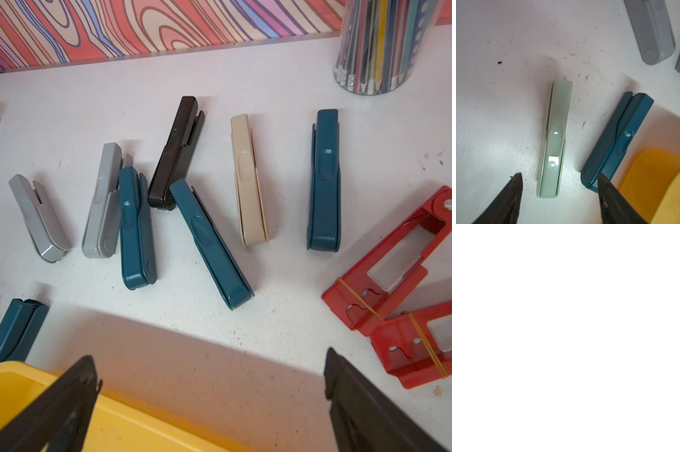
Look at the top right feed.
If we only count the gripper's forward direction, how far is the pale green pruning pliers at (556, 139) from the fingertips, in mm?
59 millimetres.
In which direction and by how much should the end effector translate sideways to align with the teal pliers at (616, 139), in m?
Right 0.077 metres.
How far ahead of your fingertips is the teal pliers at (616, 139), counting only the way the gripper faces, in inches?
2.7 inches.
